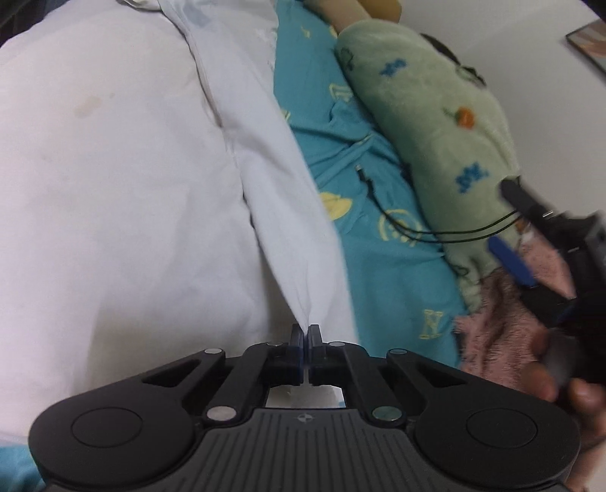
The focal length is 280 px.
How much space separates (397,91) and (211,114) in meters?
0.336

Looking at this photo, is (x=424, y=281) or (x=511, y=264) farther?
(x=424, y=281)

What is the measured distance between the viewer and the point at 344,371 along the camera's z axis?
9.3 centimetres

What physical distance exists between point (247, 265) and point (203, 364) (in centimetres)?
10.6

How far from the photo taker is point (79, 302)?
0.120 meters

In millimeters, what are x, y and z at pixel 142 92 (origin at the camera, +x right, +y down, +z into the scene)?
(-143, -146, 182)

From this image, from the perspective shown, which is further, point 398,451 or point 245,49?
point 245,49

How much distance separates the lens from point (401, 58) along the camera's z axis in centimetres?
38.0

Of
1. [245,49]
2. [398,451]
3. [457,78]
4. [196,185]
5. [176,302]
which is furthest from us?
[457,78]

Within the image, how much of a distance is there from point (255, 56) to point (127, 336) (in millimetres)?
334

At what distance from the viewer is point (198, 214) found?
17.7 cm

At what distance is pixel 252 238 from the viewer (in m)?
0.190

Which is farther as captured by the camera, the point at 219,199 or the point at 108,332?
the point at 219,199

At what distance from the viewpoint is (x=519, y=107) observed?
684mm

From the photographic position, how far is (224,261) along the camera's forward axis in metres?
0.178

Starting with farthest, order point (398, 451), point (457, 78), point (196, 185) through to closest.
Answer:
point (457, 78) → point (196, 185) → point (398, 451)

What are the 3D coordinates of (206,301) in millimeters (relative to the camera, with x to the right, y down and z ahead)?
(-61, 24, 163)

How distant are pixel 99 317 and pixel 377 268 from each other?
27.3 centimetres

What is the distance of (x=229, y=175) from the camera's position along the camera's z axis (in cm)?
20.2

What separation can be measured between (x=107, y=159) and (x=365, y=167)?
34.7cm

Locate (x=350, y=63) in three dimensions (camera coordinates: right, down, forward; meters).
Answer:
(0.087, -0.395, 0.455)

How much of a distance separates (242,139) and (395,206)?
0.907 feet

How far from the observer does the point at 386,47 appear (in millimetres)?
388
